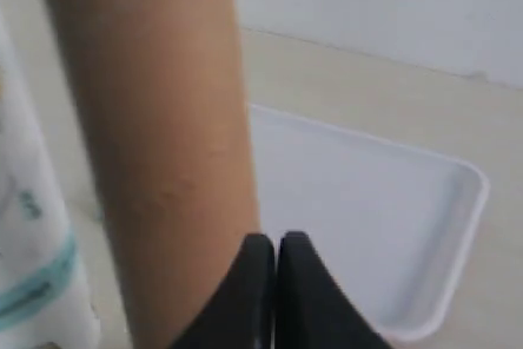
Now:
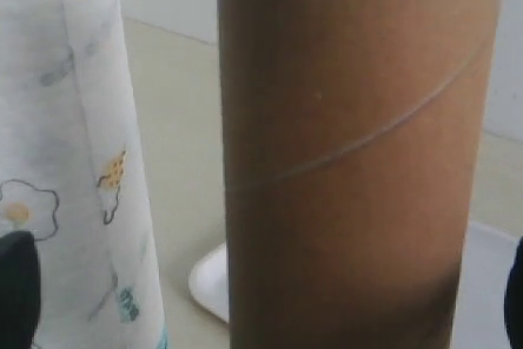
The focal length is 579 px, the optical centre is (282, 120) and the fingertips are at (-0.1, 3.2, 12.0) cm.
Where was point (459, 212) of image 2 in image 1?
[229, 53]
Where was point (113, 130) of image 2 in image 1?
out of view
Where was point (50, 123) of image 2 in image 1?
out of view
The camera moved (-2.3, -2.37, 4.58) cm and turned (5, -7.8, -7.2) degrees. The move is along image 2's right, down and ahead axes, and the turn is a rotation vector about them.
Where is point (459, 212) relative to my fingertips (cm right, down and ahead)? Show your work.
Match in image 1: (229, 53)
Lens distortion: small
With the camera's turn undone = (229, 53) rotated by (-5, 7.8, 7.2) degrees = (313, 103)
Disparity in x = 313 - 459 = -146 px
Pixels from centre = 313 - 282 = 31 px
Depth = (focal length * move right - pixels from centre * move ahead) / disparity = (579 * (-2.3) - 31 * 4.58) / (-146) = (-1331.7 - 141.98) / (-146) = -1473.68 / (-146) = 10.1 cm
Right of the camera = (x - centre x) * depth / focal length = (459 - 282) * 10.1 / 579 = 3.1 cm
Down from the camera = (y - centre y) * depth / focal length = (212 - 120) * 10.1 / 579 = 1.6 cm
From the fingertips = (right, down, depth) - fingertips = (3.1, 1.6, 10.1) - (-0.1, 3.2, 12.0) = (3.2, -1.6, -1.9) cm
Between the fingers? no
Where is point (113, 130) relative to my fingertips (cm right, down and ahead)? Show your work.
Match in image 1: out of view, so can't triangulate
Depth by eye ≈ 20.8 cm
Right of the camera = (x - centre x) * depth / focal length = (113 - 282) * 20.8 / 579 = -6.1 cm
Down from the camera = (y - centre y) * depth / focal length = (130 - 120) * 20.8 / 579 = 0.4 cm
From the fingertips = (right, down, depth) - fingertips = (-6.1, 0.4, 20.8) - (-0.1, 3.2, 12.0) = (-6.0, -2.8, 8.8) cm
Between the fingers? no
